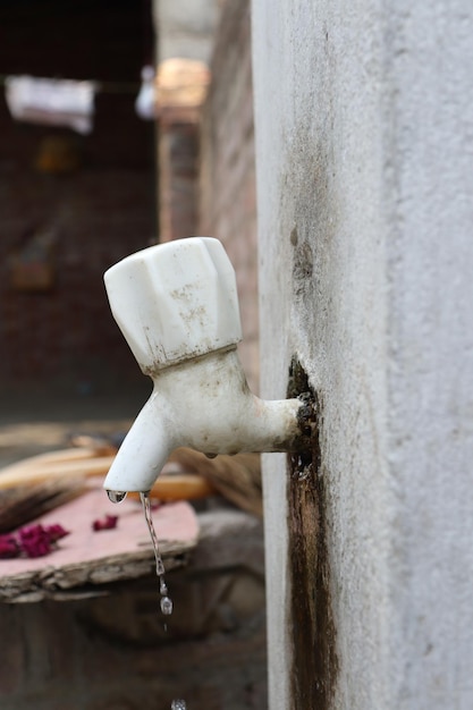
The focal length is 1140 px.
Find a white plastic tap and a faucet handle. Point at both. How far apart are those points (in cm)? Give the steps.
White plastic tap: at (188, 362), depth ~ 48.5 cm
Faucet handle: at (175, 302), depth ~ 47.3 cm
Gap across the image ~ 2.6 cm
Depth gap = 48.5 - 47.3 = 1.2 cm
Total distance = sqrt(gap across the image**2 + depth gap**2) = sqrt(2.6**2 + 1.2**2) = 2.9 cm
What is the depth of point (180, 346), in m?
0.478
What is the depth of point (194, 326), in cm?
47.7
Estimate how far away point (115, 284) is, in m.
0.478
